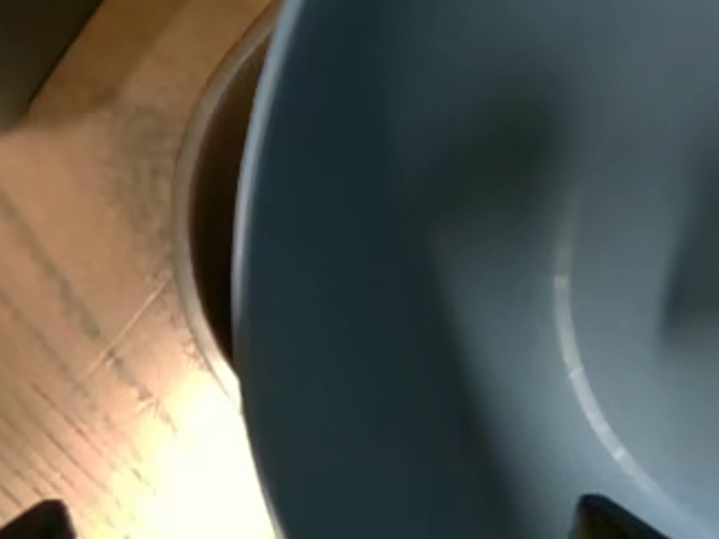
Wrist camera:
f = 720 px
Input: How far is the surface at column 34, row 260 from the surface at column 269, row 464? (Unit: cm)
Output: 8.9 centimetres
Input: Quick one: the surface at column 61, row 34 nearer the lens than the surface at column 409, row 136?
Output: no
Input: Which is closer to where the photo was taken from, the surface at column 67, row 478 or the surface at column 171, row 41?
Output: the surface at column 171, row 41
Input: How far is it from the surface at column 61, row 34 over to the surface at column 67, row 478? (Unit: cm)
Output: 10.3 centimetres
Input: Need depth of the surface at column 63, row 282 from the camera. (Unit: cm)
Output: 15.6 centimetres
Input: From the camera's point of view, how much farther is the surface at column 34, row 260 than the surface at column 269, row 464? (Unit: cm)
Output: 5.9 centimetres
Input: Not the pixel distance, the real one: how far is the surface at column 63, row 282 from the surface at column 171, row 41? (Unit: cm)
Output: 5.8 centimetres
